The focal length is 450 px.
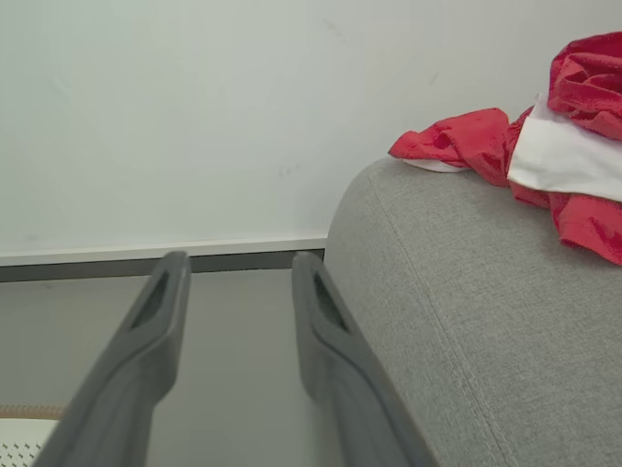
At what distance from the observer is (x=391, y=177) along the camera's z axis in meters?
0.47

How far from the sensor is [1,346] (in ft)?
2.28

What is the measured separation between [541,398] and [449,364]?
54 millimetres

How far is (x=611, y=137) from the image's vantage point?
32.1cm

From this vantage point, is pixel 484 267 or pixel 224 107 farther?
pixel 224 107

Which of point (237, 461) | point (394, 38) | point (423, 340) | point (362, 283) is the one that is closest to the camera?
point (423, 340)

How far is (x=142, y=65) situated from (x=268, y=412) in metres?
0.54

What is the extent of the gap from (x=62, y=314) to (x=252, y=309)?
1.146ft

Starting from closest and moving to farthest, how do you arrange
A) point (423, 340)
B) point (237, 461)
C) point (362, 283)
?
point (423, 340) → point (362, 283) → point (237, 461)

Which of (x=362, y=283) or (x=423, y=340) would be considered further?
(x=362, y=283)

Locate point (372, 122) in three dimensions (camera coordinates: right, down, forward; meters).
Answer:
(0.097, -0.180, 0.748)

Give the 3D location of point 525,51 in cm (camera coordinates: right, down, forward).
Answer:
(31.8, -27.4, 71.4)

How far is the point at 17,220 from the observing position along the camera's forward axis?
766mm

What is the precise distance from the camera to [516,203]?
0.38 meters

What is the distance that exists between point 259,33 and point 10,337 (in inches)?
25.71

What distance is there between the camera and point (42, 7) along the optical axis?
59.4 cm

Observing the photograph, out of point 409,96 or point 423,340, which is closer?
point 423,340

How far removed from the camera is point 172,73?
666 mm

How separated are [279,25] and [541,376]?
0.57m

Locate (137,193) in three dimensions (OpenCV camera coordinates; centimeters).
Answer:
(-31.0, -7.2, 76.6)

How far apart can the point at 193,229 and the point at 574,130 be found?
635 mm

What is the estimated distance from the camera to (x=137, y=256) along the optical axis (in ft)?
2.70

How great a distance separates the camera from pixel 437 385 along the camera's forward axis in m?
0.29
